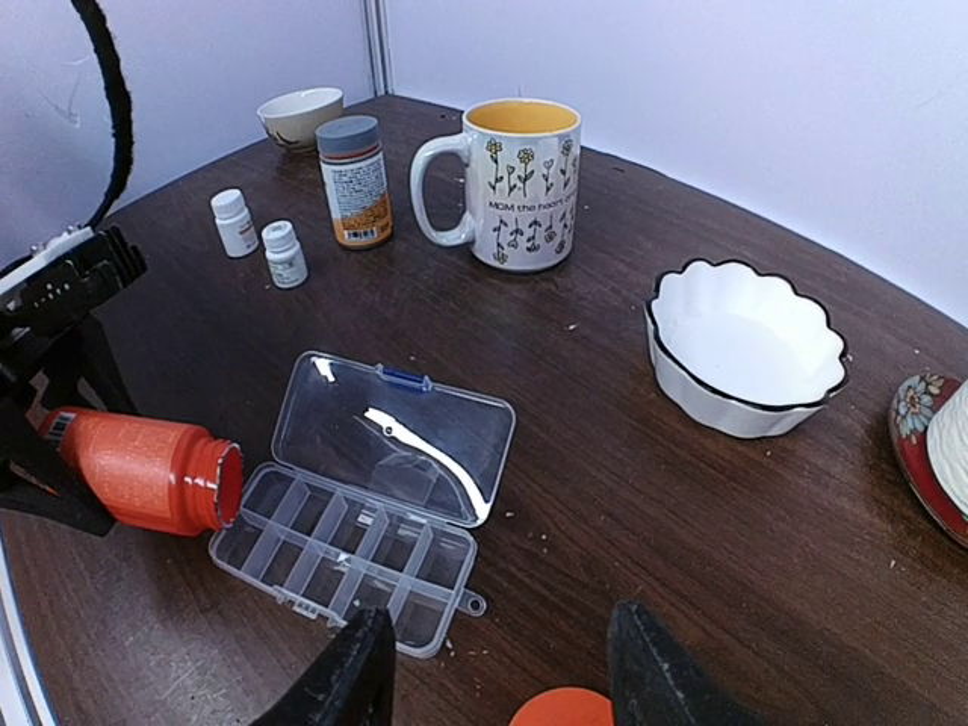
(1) Suppose the orange bottle at (162, 475) and the flowered mug were aligned directly in front of the lens, one behind the other. Which would be hidden, the flowered mug or the orange bottle at (162, 475)? Format: JSON
Solution: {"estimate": "the flowered mug"}
(2) Suppose a sheet of paper hides the photo's left half. Would most of the white scalloped bowl at (747, 354) be hidden? Format: JSON
Solution: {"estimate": "no"}
(3) If this image were projected onto a thin screen and watched from behind the screen, would the orange bottle at (162, 475) appear to the left or right of the flowered mug? Format: JSON
Solution: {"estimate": "right"}
(4) If I drag the flowered mug straight away from the orange bottle at (162, 475), which way does it move in the image, right or left? Format: JSON
Solution: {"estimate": "right"}
(5) Which side of the photo, top or bottom, should a crop start from so that the flowered mug disappears before the orange bottle at (162, 475)? Format: JSON
Solution: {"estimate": "top"}
(6) Which way should the gripper drift, left or right, to steer clear of the white scalloped bowl at (747, 354)? Format: JSON
Solution: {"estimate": "left"}
